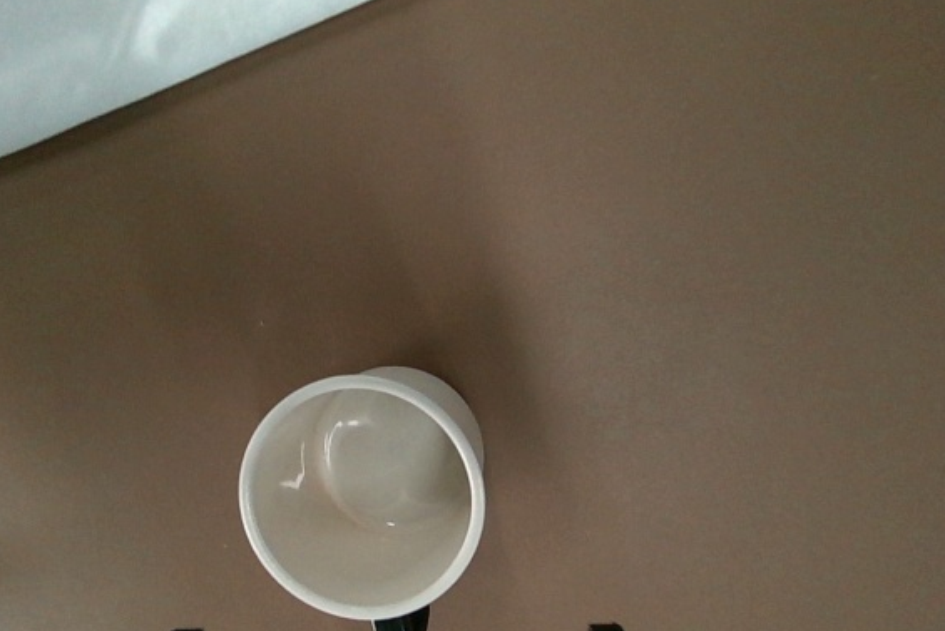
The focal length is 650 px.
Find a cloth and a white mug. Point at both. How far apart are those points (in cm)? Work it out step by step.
Cloth: at (72, 64), depth ~ 31.4 cm
White mug: at (363, 516), depth ~ 32.8 cm
Offset across the image ~ 26.4 cm
Depth offset = 32.8 - 31.4 = 1.4 cm
Straight-line distance = sqrt(offset across the image**2 + depth offset**2) = sqrt(26.4**2 + 1.4**2) = 26.4 cm
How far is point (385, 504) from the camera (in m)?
0.33
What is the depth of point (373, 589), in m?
0.26
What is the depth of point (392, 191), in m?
0.31
